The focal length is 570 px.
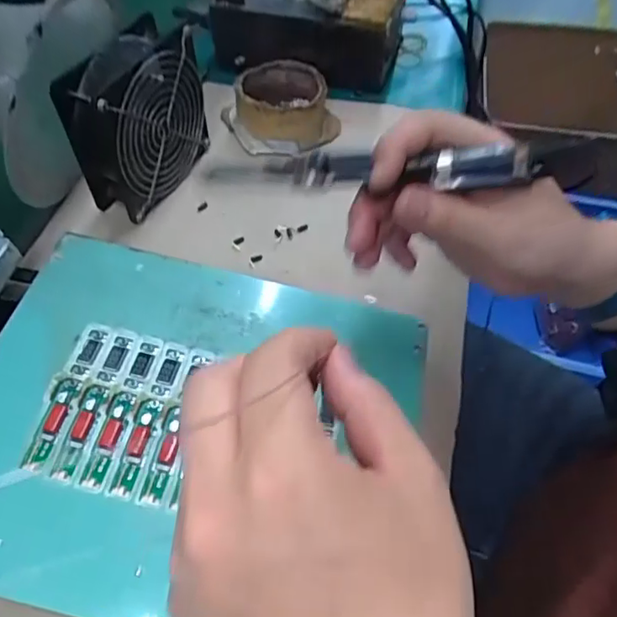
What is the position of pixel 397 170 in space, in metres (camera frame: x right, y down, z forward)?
(0.045, -0.071, 0.292)

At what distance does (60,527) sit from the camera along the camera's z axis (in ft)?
0.95

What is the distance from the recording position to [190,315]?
368 mm

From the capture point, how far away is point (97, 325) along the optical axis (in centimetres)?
35.8

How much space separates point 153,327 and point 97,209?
176mm

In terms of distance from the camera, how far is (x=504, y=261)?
30.1cm

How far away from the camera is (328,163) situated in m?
0.31

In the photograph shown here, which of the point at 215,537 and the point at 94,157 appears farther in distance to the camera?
the point at 94,157

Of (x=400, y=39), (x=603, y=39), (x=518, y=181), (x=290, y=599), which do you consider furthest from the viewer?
(x=603, y=39)

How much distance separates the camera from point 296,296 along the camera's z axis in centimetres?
38.4

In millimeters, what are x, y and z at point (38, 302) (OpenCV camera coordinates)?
(-174, -4, 364)

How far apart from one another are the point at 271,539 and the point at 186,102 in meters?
0.40

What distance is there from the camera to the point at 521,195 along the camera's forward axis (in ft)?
0.98

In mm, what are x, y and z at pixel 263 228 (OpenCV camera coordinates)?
(-37, -66, 464)

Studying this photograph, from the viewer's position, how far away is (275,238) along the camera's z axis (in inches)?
18.24

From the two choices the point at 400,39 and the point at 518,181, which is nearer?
the point at 518,181

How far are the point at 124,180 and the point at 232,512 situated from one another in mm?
351

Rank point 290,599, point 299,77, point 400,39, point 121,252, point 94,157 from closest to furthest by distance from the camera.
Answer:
point 290,599 < point 121,252 < point 94,157 < point 299,77 < point 400,39

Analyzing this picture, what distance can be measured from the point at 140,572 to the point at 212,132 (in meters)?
0.39

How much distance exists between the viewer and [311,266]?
454 mm

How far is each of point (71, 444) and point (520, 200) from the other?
0.907 ft

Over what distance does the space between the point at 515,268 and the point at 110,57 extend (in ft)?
1.07

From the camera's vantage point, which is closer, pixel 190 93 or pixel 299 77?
pixel 190 93
